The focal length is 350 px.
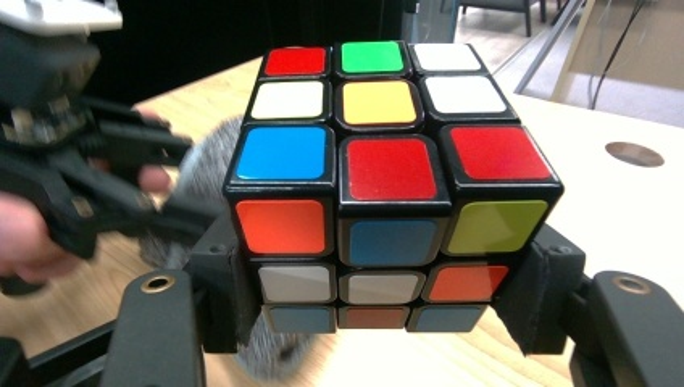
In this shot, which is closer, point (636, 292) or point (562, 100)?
point (636, 292)

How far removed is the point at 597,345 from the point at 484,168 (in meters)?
0.037

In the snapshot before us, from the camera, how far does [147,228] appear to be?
151 millimetres

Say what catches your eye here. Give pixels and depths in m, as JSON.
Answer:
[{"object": "puzzle cube", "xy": [387, 176], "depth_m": 0.064}]

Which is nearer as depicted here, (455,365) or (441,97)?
(441,97)

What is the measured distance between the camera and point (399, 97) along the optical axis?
77 mm

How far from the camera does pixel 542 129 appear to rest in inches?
15.45

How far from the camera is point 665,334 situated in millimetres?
52

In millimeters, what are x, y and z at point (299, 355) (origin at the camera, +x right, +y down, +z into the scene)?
(-23, 89, 192)

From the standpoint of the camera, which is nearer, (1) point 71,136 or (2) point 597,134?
(1) point 71,136

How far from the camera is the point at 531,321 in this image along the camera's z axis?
7.4 cm

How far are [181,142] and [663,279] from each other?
0.324 m

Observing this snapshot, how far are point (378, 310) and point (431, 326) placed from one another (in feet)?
0.055

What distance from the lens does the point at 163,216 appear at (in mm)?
152

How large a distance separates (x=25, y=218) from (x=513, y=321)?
0.572ft

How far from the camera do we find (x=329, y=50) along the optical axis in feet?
0.302

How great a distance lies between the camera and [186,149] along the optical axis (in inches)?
8.13

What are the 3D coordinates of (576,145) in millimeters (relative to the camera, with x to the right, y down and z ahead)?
(247, -50, 365)
